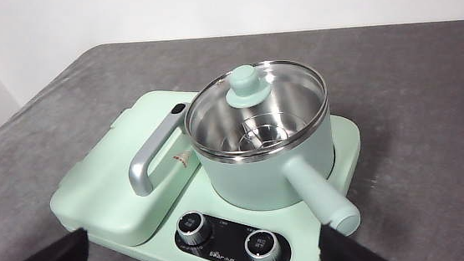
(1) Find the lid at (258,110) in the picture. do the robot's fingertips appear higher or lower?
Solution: lower
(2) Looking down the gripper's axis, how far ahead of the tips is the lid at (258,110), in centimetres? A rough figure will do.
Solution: 29
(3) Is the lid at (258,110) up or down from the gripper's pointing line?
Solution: down
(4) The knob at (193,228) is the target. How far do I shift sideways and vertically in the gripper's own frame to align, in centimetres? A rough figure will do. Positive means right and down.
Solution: -1, 16
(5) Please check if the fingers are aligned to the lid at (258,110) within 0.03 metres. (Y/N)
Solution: N
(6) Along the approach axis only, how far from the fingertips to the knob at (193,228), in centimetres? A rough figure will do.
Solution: 24
